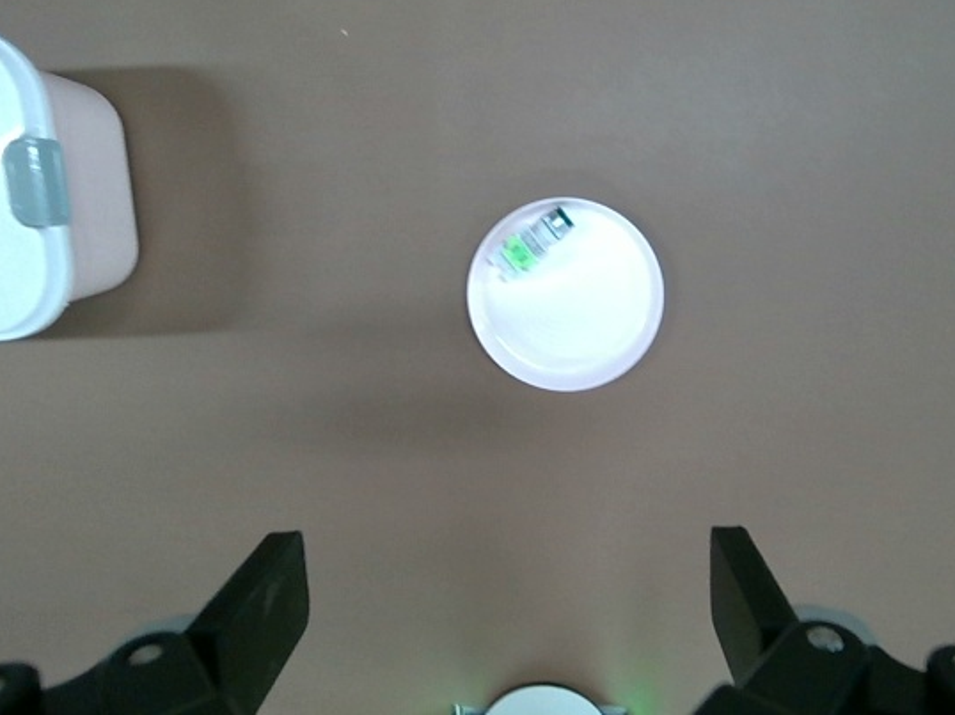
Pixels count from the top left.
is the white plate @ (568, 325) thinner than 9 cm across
no
